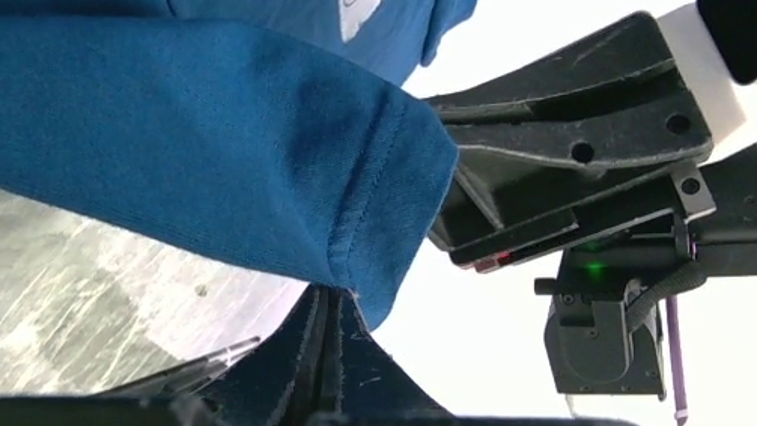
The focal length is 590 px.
Determine if the end effector, advanced 4 cm along its pointing direction, would still be short of the sleeve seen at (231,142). Answer yes or no. -> No
Determine whether the sleeve is positioned to the right of the gripper in the frame. Answer yes or no. -> No
Measure the sideways offset of the blue cloth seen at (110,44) from the jaws. -> 4.8 cm to the left
depth of the blue cloth -> 12.8 cm
